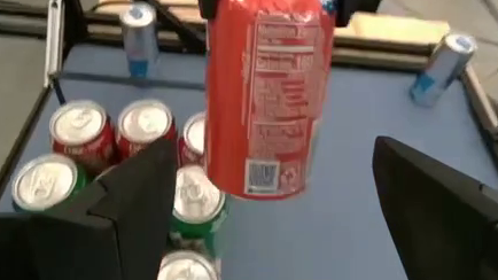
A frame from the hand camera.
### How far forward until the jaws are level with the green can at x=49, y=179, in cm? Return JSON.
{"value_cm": 18.6}

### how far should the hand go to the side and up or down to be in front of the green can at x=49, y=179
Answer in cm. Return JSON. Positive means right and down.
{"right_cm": -18.7, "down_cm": 13.6}

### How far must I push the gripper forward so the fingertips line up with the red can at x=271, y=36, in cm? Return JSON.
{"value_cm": 6.8}

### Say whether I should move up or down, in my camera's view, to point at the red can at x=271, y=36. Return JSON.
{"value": "up"}

